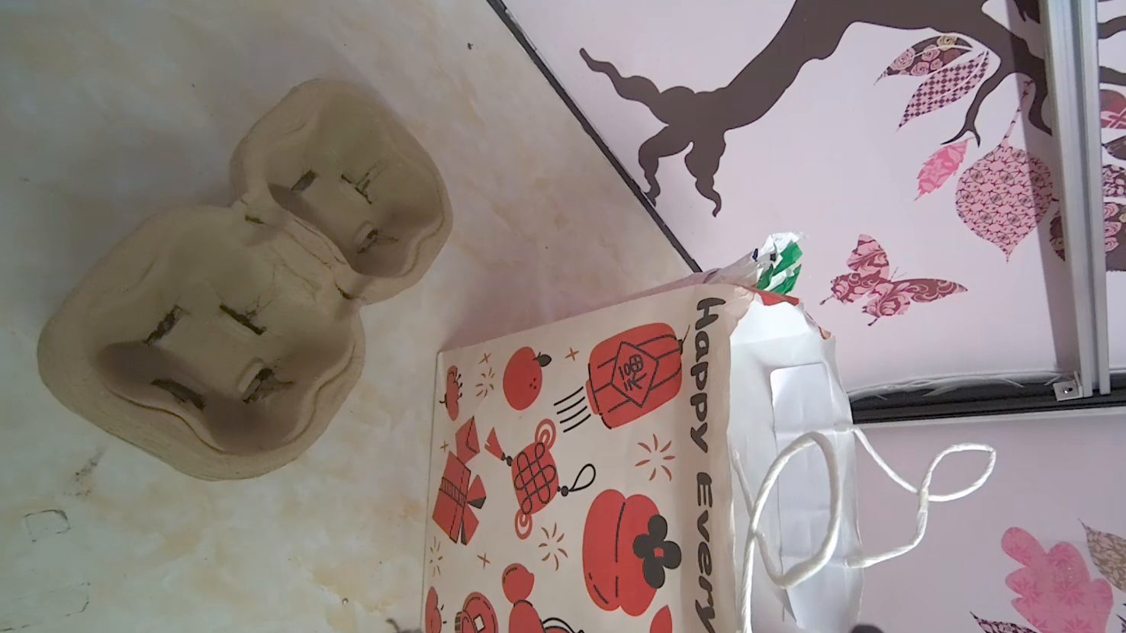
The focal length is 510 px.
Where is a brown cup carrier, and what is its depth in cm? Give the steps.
Location: (203, 342)
Edges: (120, 437), (416, 141)
Size in the image = √((416 - 120)² + (437 - 141)²) = 419 px
Actual size ≈ 21.6 cm
Depth = focal length · actual size / size in the image = 510 · 21.6 / 419 = 26.3 cm
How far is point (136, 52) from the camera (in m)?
0.276
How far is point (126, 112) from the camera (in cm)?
26.9
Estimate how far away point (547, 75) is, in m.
0.553
